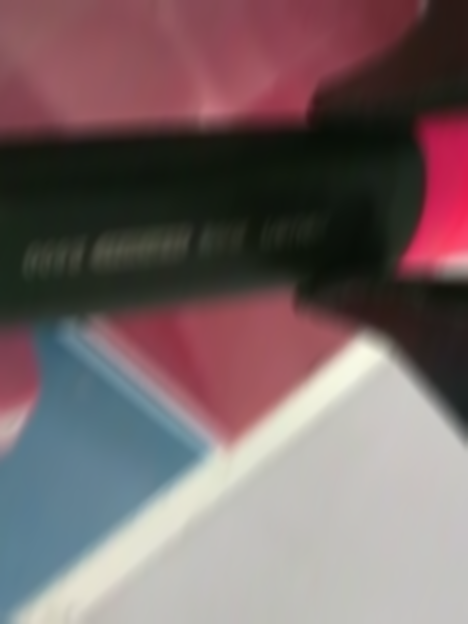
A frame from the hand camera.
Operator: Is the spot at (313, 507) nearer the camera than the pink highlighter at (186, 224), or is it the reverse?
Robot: pink highlighter at (186, 224)
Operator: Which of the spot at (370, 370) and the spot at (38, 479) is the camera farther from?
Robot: spot at (370, 370)
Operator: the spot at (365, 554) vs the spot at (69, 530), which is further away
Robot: spot at (365, 554)
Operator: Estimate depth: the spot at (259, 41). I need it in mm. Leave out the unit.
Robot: 226
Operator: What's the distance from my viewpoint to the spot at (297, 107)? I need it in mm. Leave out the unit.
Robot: 237
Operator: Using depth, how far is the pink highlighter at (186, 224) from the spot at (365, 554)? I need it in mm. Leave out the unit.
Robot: 332
